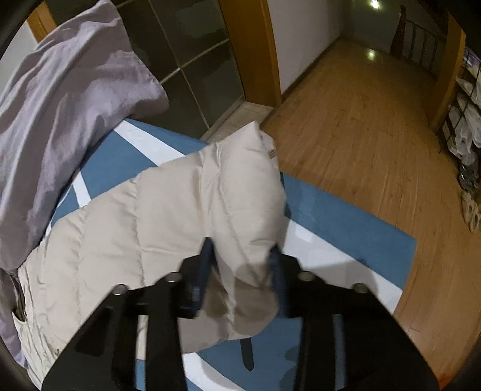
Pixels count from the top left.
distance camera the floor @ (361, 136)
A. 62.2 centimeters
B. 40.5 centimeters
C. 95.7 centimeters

C

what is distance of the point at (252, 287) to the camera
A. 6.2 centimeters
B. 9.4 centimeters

B

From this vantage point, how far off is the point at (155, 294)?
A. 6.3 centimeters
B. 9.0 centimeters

A

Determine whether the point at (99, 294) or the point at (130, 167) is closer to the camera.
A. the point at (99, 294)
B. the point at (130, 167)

A

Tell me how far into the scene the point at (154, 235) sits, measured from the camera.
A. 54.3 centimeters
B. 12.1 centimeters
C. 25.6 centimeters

B

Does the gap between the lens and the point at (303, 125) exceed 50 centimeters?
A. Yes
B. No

A

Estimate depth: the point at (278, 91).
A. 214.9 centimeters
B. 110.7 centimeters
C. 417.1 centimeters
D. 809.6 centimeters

B

